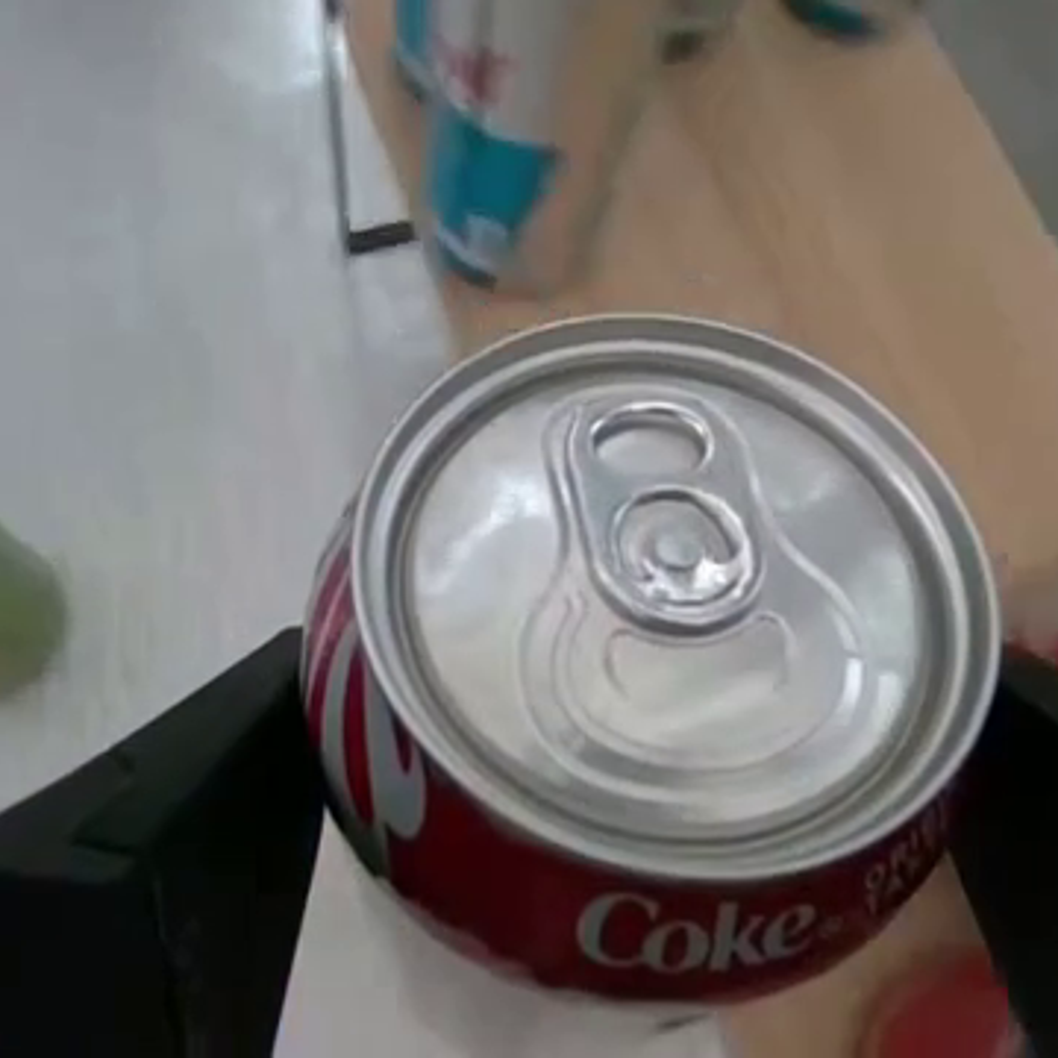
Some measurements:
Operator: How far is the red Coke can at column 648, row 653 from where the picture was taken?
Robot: Estimated at 7.9 cm.
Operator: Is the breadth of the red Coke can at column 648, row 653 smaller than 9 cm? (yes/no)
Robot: Yes
